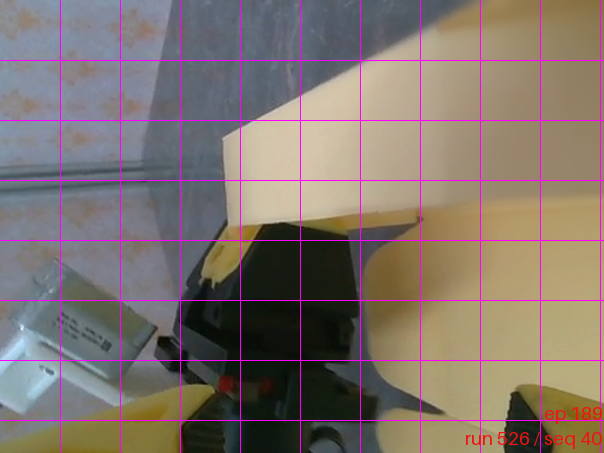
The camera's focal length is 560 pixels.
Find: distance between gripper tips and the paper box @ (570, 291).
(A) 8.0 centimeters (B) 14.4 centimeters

B

